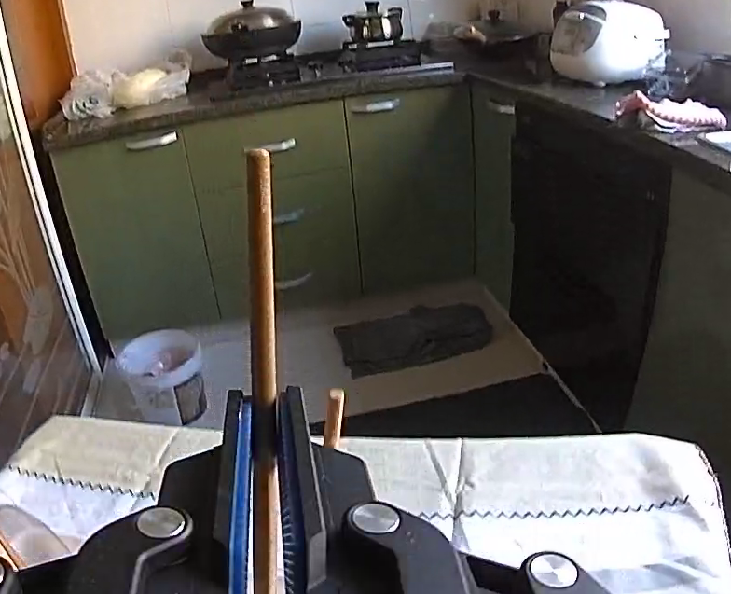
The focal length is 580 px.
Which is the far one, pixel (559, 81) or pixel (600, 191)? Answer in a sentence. When pixel (559, 81) and pixel (600, 191) are compared by camera distance, the farther is pixel (559, 81).
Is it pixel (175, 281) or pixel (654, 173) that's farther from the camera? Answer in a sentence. Between pixel (654, 173) and pixel (175, 281), the one that lies farther from the camera is pixel (175, 281).
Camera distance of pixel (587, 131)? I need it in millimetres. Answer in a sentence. Looking through the camera, pixel (587, 131) is about 1142 millimetres away.
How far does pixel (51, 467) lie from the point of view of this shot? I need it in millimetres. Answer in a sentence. The scene depth at pixel (51, 467) is 455 millimetres.
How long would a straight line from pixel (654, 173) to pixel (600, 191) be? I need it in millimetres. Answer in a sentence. The actual distance between pixel (654, 173) and pixel (600, 191) is close to 194 millimetres.
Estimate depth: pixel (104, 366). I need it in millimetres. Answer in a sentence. The z-distance from the camera to pixel (104, 366) is 1785 millimetres.
